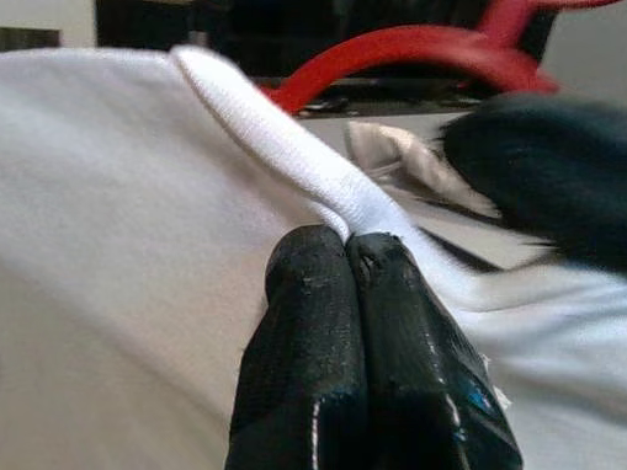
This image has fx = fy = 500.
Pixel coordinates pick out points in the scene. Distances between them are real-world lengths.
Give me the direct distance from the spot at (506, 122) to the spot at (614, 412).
about 6 cm

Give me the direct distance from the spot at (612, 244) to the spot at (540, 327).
about 2 cm

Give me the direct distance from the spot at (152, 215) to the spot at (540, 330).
about 9 cm

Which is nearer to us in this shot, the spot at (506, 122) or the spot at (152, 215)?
the spot at (506, 122)

